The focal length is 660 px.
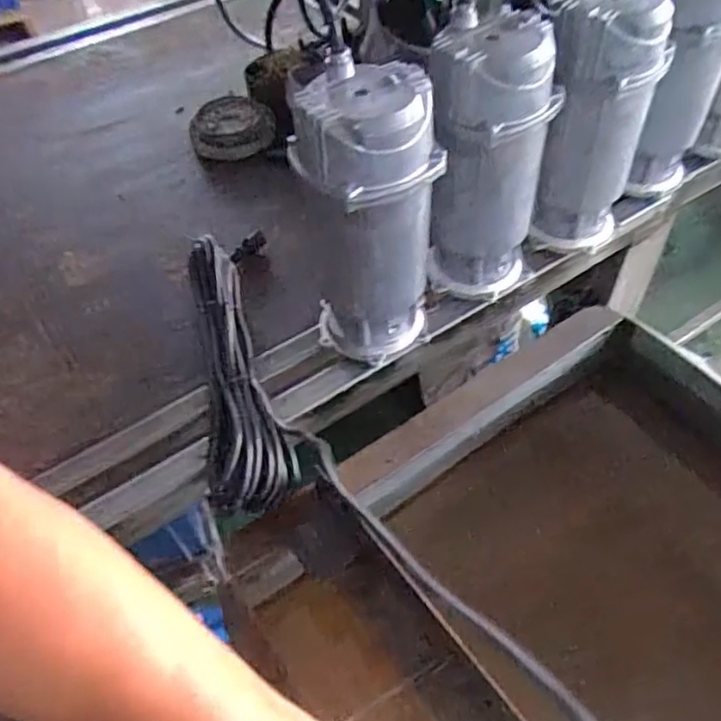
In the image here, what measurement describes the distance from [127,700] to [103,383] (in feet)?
1.84

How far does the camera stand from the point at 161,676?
0.30m

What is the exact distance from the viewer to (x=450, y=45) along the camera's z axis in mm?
650

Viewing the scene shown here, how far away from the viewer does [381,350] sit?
0.77 metres

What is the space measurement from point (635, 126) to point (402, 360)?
373mm

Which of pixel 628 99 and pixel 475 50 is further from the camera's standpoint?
pixel 628 99

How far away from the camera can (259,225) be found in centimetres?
92.8

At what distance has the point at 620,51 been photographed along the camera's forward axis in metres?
0.67

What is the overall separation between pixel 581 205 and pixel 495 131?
0.775 ft

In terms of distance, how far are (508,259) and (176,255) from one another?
1.467ft

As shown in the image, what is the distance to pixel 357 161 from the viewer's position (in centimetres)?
58.3

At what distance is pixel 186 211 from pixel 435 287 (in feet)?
1.35

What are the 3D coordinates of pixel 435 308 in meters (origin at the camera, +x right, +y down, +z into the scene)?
(0.095, -0.066, 0.838)

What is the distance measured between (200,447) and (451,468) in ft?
0.97

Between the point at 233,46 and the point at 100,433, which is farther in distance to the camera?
the point at 233,46

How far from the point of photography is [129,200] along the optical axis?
1.02m

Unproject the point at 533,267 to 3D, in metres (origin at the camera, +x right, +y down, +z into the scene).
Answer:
(0.234, -0.126, 0.900)

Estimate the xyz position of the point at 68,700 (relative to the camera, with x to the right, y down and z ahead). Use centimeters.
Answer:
(-13.2, 15.3, 29.7)

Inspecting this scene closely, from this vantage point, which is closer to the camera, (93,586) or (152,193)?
(93,586)

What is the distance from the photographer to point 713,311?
65.20 inches

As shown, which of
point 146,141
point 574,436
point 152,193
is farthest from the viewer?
point 146,141

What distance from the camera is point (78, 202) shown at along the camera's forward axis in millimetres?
1026

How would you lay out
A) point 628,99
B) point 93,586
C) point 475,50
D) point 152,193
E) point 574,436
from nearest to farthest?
1. point 93,586
2. point 475,50
3. point 628,99
4. point 574,436
5. point 152,193
